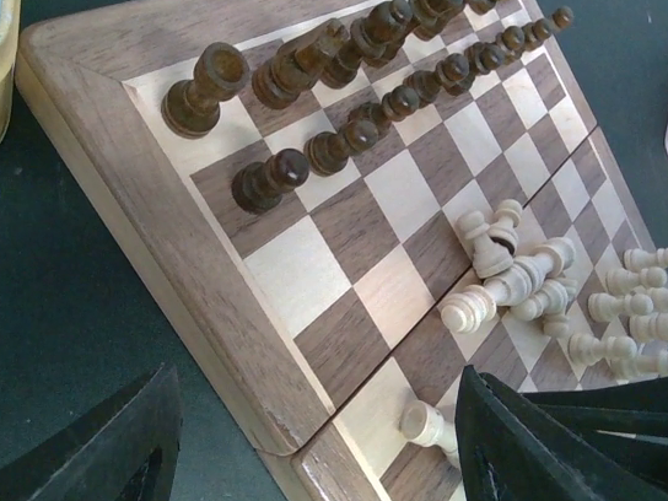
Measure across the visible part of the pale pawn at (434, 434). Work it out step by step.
Physical span ≈ 1.1 cm
Edge pixels: (427, 446), (444, 417)
Span in the image = sqrt((444 - 427)^2 + (446 - 417)^2) = 34 px
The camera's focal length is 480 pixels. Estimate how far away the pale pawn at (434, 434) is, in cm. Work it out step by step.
Distance from the camera = focal length * physical span / span in the image = 480 * 1.1 / 34 = 15.5 cm
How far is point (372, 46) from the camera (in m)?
0.164
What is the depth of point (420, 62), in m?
0.220
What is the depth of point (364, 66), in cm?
19.8
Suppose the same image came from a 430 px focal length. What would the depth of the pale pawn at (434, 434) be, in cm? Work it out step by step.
Distance from the camera = focal length * physical span / span in the image = 430 * 1.1 / 34 = 13.9 cm
